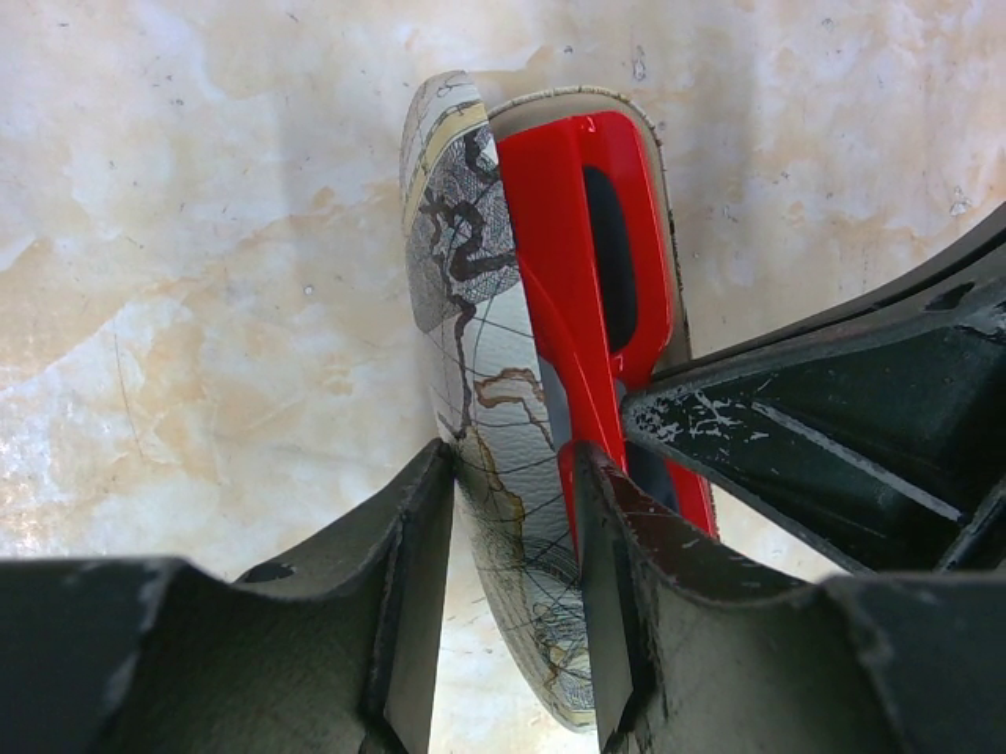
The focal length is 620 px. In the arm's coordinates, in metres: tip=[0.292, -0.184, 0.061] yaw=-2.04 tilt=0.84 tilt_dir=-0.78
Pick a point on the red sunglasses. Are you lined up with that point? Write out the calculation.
Red sunglasses: at (566, 236)
Where the gripper would land if lowered straight down: (514, 457)
Gap right in the image ~ 0.010 m
Gap up in the image ~ 0.052 m
Image right, in the arm's axes = (cos(yaw), sin(yaw)) = (cos(-2.04), sin(-2.04)) = (-0.452, -0.892)
Image up, in the arm's axes = (-sin(yaw), cos(yaw)) = (0.892, -0.452)
Move = gap right * image right + gap up * image up = 0.010 * (-0.452, -0.892) + 0.052 * (0.892, -0.452) = (0.042, -0.032) m
Goal = tip + move = (0.292, -0.184) + (0.042, -0.032) = (0.334, -0.216) m
Distance to move = sqrt(0.042**2 + (-0.032)**2) = 0.053 m
Lined up (within 0.02 m)? 0.053 >= 0.02, so no
